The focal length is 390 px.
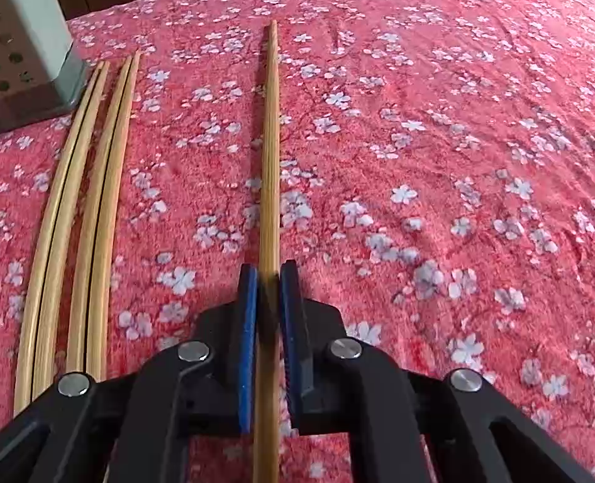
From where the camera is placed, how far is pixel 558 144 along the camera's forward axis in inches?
6.46

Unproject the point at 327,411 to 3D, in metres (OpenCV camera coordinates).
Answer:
(0.006, 0.033, 0.070)

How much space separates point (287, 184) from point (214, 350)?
9.1cm

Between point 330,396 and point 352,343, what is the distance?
0.046ft

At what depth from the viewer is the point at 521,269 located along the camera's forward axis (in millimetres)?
132

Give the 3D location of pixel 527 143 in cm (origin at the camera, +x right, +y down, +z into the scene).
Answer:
(11.6, -4.4, 16.5)

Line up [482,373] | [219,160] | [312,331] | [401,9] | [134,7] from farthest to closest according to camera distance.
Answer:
[134,7], [401,9], [219,160], [482,373], [312,331]

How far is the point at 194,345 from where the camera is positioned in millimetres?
82

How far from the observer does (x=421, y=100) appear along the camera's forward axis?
185 millimetres

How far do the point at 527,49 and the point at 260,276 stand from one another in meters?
0.240

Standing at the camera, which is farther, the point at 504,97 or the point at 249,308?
the point at 504,97

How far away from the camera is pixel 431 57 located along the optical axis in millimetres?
207

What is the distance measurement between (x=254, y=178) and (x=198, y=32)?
142 millimetres

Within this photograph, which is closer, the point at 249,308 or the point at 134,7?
the point at 249,308

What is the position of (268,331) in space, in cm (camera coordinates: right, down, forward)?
(-0.9, 2.9, 12.3)

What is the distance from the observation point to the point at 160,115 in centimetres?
18.5

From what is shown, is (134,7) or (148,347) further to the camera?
(134,7)

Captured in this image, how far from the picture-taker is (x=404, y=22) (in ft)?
0.750

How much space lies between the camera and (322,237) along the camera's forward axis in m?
0.145

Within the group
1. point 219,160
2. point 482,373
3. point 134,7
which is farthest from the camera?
point 134,7

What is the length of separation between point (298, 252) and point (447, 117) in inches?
4.17

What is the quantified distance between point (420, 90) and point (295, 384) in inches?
6.72

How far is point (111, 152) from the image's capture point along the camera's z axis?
0.166 m
